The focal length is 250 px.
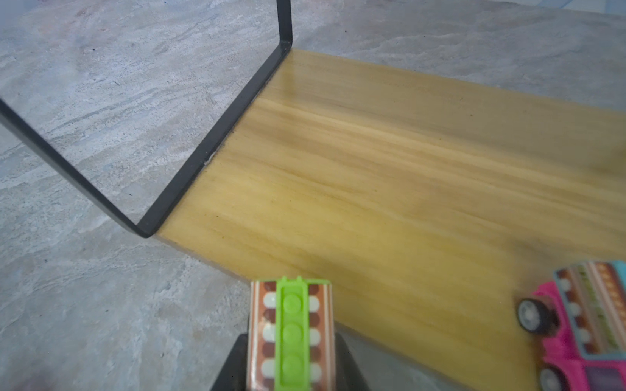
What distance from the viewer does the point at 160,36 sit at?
0.916 ft

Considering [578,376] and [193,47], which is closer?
[578,376]

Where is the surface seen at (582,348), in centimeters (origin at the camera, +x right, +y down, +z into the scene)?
(9.0, 4.8, 9.4)

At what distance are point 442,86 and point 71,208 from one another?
28.1cm

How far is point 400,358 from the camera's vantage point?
0.389 feet

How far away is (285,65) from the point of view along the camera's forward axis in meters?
0.228

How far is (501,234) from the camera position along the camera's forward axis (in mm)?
142

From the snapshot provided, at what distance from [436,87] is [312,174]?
0.420 feet

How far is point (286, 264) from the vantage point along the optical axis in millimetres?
129

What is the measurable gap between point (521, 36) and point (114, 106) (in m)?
0.390

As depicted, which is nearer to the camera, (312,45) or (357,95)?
(357,95)

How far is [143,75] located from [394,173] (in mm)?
248

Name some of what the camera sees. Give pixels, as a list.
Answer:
- blue-roofed truck (605, 330)

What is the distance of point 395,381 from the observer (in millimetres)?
114

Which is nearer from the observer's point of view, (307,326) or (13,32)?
(307,326)

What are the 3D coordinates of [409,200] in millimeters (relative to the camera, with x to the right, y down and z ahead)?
(54, 3, 152)

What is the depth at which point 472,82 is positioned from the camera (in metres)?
0.234

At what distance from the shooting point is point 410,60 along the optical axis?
252 mm
